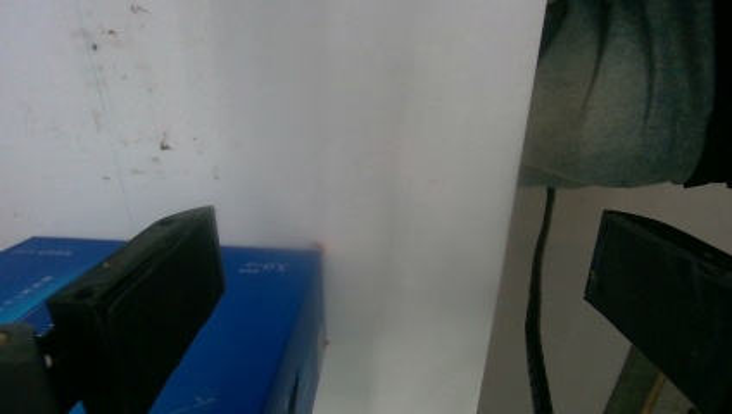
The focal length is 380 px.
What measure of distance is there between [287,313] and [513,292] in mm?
1006

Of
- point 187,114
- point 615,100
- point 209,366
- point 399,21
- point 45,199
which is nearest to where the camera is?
point 209,366

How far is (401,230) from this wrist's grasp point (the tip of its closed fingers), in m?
0.174

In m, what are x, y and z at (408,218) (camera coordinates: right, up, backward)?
(0.031, -0.008, -0.282)

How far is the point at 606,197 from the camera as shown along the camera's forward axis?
38.40 inches

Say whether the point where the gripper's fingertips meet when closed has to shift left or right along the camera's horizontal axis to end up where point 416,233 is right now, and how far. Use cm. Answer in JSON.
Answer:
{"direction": "right", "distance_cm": 2.9}

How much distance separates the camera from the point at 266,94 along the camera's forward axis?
0.255 metres

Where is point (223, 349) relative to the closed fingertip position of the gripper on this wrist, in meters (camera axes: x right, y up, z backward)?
(-0.084, -0.066, -0.080)

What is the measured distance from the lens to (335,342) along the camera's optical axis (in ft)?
1.088

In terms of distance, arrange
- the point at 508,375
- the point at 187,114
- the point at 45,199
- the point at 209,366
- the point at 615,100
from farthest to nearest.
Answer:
the point at 508,375, the point at 615,100, the point at 45,199, the point at 187,114, the point at 209,366

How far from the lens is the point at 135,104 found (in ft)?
0.860

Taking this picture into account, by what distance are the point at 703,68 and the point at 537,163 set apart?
14.9 cm

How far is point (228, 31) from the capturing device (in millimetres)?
241

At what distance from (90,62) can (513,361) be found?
4.234 ft

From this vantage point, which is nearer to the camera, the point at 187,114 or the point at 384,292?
the point at 187,114

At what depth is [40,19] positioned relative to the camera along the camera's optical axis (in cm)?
24.5

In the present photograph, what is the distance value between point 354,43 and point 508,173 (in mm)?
137

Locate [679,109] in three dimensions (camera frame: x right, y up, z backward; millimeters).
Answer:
(281, 88, -334)

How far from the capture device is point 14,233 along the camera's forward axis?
0.309 meters

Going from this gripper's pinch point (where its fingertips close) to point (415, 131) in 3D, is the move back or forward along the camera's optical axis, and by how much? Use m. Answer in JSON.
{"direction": "forward", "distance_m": 0.145}

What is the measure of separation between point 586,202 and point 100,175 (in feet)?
3.439

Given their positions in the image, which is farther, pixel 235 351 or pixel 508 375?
pixel 508 375

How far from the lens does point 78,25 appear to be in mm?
245

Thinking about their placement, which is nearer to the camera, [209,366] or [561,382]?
[209,366]

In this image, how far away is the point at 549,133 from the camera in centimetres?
36.5

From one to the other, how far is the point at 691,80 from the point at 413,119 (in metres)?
0.265

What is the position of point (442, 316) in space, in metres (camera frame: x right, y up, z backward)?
(0.064, -0.091, -0.313)
